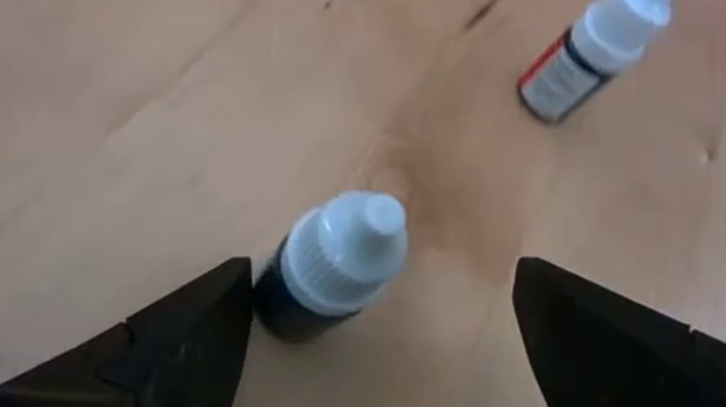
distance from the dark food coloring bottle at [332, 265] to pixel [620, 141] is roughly 12.2cm
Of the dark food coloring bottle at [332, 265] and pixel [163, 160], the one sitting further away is pixel [163, 160].
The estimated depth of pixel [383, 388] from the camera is 11.0cm.
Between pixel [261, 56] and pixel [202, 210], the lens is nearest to pixel [202, 210].
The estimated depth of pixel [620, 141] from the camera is 16.7cm.
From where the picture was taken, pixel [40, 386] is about 5.4cm away.
